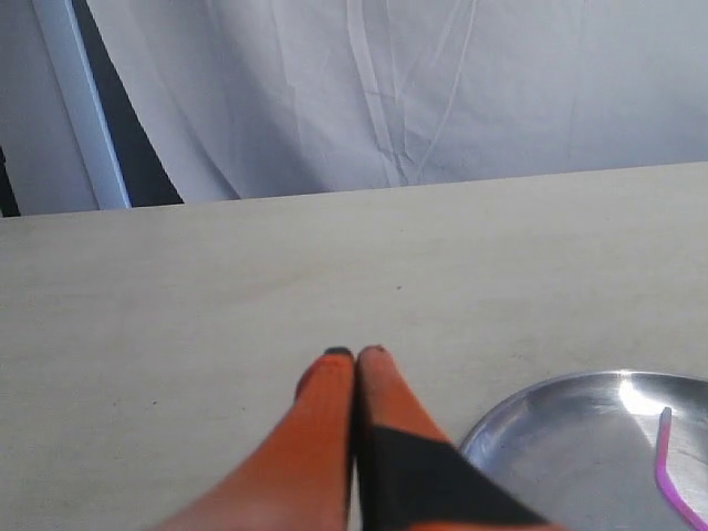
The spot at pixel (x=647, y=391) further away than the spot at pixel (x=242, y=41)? No.
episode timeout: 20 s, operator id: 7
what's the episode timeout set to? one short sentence The episode timeout is set to 20 s.
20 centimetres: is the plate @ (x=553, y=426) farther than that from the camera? Yes.
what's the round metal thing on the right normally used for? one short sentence It's normally used for holding or serving food or small items.
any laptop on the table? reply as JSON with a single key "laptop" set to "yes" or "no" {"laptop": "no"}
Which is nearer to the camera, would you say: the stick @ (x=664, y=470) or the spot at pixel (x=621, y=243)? stick @ (x=664, y=470)
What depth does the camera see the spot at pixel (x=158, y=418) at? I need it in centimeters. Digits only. 35.5
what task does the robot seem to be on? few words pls tabletop pick-and-place
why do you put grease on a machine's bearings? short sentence Grease cuts friction and wear so the bearings turn smoothly.
